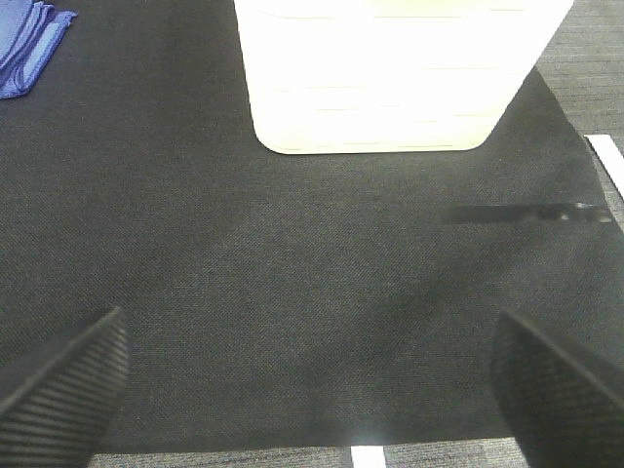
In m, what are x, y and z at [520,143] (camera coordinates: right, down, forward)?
(0.189, -0.067, 0.446)

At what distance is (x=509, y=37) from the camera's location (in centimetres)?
33.0

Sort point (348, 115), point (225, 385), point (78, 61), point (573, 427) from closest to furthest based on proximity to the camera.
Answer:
point (573, 427), point (225, 385), point (348, 115), point (78, 61)

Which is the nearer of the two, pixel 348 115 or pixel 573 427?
pixel 573 427

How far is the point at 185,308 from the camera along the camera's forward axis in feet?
1.127

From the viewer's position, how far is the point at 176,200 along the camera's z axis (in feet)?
1.298

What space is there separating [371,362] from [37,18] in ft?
1.608

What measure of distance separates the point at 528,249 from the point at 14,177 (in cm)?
41.6

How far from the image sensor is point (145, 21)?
52.4 centimetres

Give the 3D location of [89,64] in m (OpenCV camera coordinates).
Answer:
(-0.219, -0.150, 0.483)

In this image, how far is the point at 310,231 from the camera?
0.383m

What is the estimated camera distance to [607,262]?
0.377 meters

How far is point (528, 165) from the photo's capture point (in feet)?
1.413

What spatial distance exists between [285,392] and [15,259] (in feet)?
0.722

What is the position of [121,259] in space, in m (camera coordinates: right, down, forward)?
(-0.141, 0.032, 0.363)

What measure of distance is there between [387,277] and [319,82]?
0.496 feet

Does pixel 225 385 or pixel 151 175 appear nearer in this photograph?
pixel 225 385

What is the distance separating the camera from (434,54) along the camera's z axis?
336 millimetres

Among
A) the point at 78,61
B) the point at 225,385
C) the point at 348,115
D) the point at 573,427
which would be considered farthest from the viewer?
the point at 78,61

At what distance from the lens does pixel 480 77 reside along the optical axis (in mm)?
359

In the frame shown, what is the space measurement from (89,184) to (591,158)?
0.431m

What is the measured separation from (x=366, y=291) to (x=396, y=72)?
159 mm

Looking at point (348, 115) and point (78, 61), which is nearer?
point (348, 115)
